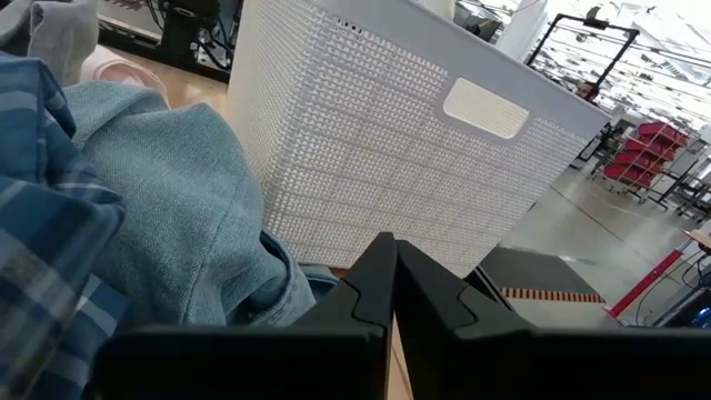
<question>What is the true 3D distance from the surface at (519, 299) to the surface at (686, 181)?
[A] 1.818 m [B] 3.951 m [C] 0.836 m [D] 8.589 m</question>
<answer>B</answer>
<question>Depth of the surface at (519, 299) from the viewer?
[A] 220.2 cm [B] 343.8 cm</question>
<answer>A</answer>
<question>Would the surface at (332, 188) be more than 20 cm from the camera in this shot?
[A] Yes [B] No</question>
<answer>A</answer>
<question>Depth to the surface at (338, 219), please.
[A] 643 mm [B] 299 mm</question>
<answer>B</answer>
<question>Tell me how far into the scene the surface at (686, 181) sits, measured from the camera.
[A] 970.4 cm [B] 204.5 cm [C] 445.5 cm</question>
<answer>C</answer>
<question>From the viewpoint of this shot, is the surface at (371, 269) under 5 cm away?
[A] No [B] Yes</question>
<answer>A</answer>
